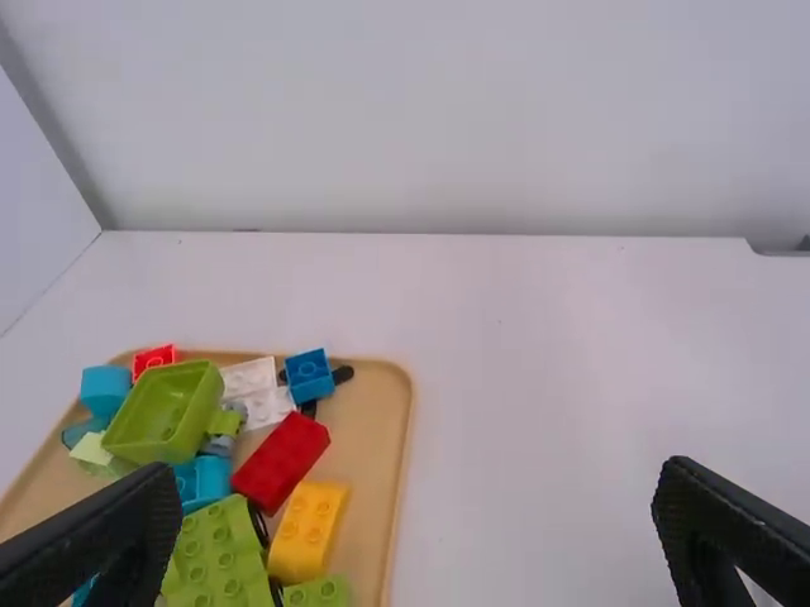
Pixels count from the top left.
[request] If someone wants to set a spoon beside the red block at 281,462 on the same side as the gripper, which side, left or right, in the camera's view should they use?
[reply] Right
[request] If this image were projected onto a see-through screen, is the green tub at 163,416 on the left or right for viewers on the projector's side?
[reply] Left
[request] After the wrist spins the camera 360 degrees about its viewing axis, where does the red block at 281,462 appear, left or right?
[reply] Left
